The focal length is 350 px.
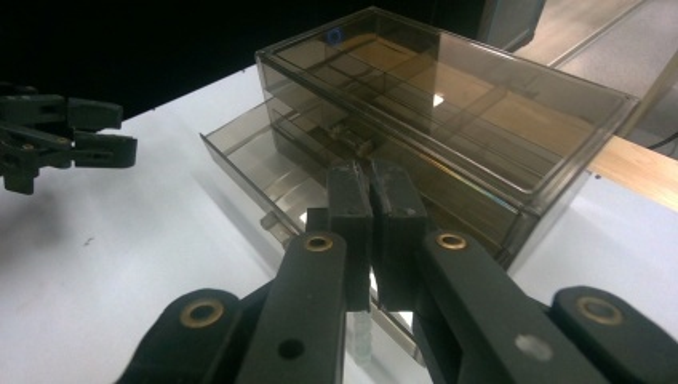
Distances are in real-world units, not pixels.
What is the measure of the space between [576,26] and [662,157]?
2177 mm

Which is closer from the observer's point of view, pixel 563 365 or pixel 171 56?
pixel 563 365

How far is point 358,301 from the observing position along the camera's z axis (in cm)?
8.7

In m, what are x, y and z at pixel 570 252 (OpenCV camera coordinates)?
(0.176, 0.046, 0.262)

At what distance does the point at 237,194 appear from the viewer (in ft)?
1.047

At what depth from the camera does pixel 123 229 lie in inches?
11.68

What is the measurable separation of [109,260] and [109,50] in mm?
623

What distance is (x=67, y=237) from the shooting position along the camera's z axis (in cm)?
29.2

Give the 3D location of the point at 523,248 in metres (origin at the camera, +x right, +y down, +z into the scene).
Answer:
(0.096, 0.030, 0.180)

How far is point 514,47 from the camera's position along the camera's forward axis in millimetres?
1751

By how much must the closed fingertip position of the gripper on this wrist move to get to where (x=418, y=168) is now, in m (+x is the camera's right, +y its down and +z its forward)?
(0.038, -0.020, 0.093)

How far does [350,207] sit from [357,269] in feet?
0.050

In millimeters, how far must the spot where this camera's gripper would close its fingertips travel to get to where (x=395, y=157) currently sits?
110

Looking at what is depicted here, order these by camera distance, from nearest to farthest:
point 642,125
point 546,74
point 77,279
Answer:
point 546,74
point 77,279
point 642,125

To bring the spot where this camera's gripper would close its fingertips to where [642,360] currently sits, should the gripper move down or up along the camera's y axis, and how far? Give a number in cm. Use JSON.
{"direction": "down", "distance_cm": 1.7}

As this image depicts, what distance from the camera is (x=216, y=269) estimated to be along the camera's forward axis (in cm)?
26.6

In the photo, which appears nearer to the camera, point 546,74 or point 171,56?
point 546,74

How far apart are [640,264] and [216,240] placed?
0.323 metres

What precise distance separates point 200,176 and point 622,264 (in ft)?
1.180

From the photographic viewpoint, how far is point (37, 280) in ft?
0.870

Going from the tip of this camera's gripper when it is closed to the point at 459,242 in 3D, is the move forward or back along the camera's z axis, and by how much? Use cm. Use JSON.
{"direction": "back", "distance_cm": 3.8}

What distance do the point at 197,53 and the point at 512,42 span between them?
152.1 cm

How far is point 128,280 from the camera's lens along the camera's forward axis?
0.263 m

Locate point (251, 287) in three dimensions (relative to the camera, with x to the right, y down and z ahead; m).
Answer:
(-0.063, 0.070, 0.255)

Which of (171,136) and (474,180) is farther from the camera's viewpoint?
(171,136)

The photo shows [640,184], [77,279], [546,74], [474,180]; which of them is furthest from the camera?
[640,184]

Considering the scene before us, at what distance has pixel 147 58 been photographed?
0.773 m
